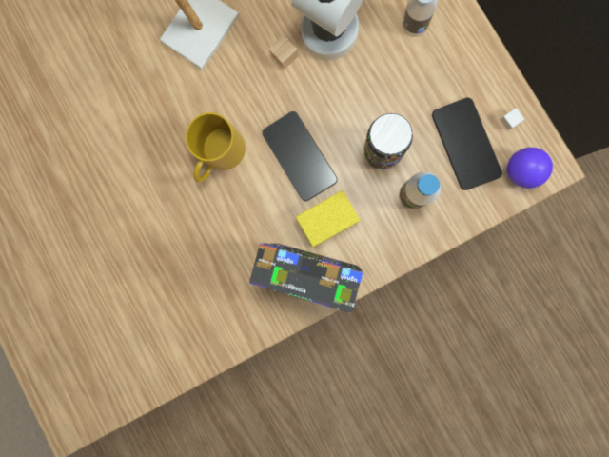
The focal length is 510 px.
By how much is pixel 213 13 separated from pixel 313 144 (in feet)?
1.004

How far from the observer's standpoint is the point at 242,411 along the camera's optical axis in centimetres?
181.5

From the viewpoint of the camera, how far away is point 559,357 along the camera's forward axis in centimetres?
174.4

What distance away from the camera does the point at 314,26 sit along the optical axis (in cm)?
85.2

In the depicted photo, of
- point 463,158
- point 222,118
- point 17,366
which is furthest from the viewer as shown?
point 17,366

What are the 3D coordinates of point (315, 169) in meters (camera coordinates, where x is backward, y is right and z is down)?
(-0.911, 0.019, -0.105)

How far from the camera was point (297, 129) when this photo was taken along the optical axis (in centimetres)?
91.5

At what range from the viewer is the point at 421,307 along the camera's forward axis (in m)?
1.780

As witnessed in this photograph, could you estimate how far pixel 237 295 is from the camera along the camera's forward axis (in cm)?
92.3

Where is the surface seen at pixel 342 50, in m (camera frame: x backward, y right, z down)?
(-0.890, 0.065, -0.310)

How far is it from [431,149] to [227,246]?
40.3 centimetres

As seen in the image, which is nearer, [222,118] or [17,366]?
[222,118]

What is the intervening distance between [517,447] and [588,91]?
3.832 feet

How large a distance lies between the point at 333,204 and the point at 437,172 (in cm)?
19.2

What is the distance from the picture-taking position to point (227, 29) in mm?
927

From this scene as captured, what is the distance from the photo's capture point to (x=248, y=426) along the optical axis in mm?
1812

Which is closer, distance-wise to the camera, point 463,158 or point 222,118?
point 222,118

